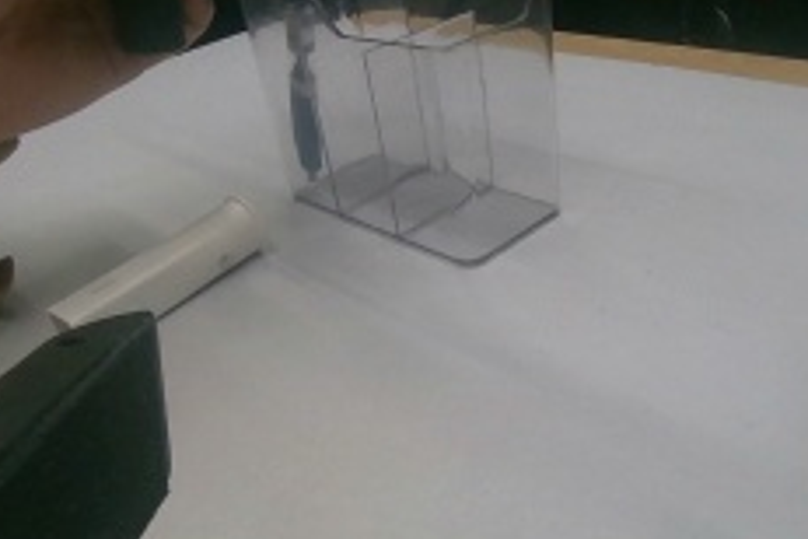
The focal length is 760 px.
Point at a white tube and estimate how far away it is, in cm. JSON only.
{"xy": [159, 278], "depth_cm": 29.2}
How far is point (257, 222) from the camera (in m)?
0.322
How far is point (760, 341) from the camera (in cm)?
23.6
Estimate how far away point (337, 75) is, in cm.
29.9
